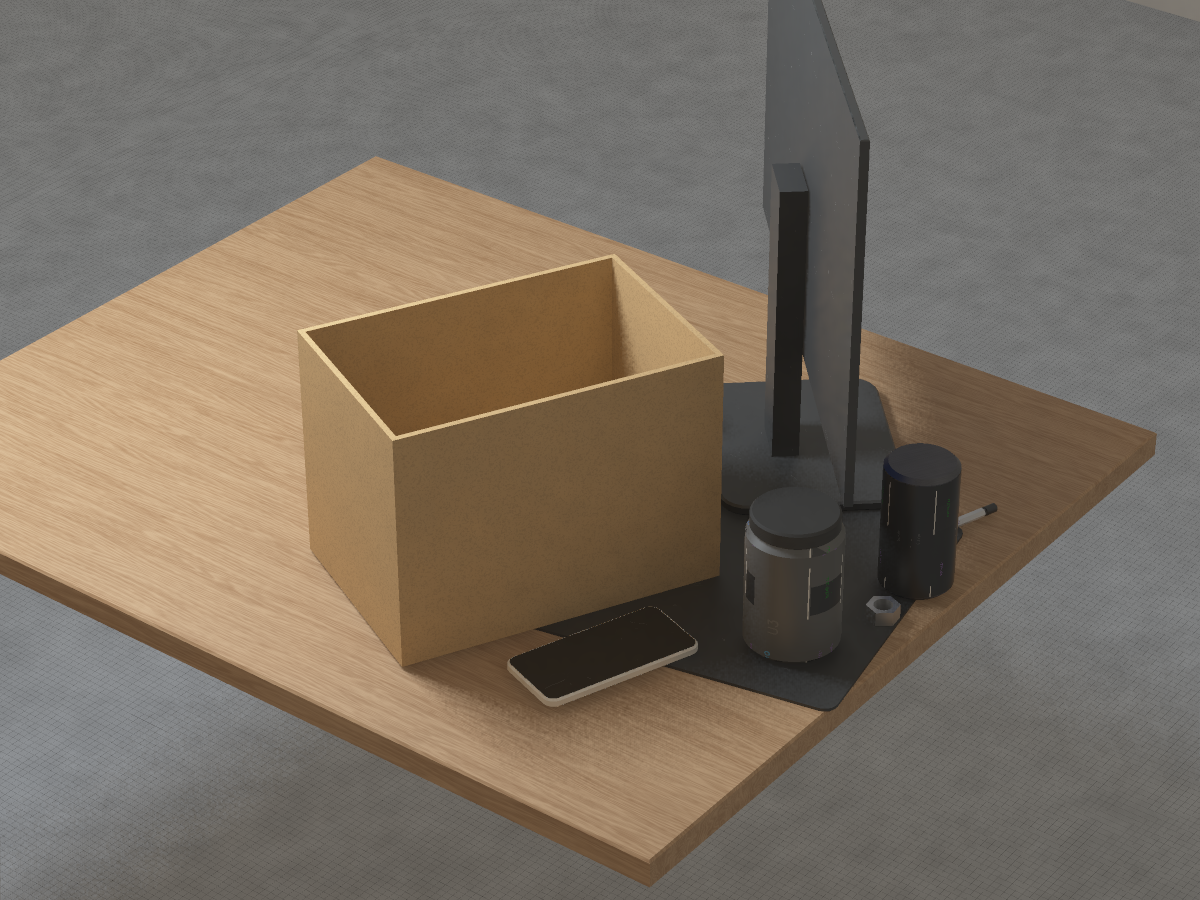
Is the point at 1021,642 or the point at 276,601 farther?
the point at 1021,642

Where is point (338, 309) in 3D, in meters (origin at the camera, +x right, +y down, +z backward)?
(-0.260, -0.140, -3.175)

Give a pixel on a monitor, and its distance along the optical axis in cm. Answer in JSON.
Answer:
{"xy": [809, 286], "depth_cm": 280.3}

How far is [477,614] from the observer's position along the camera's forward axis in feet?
8.730

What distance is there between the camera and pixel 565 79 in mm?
5343

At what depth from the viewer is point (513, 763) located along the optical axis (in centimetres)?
254.3

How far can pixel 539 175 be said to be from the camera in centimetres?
504.0

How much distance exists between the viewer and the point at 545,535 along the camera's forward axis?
265.4cm

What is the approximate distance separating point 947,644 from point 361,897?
845 mm

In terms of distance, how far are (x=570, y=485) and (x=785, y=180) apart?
35.6 centimetres

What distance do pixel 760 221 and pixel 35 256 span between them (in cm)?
110.3

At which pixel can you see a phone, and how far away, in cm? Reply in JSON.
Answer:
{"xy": [601, 656], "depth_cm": 264.8}

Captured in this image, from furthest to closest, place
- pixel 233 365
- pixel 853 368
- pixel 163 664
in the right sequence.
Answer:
pixel 163 664, pixel 233 365, pixel 853 368

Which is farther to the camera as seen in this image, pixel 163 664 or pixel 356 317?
pixel 163 664

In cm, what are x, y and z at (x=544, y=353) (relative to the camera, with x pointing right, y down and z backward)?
(-4.9, -8.5, -281.2)

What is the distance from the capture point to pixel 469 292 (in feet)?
9.001

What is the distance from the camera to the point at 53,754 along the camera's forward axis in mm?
3758

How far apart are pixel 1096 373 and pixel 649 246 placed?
2.410 ft

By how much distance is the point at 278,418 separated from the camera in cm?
299.7
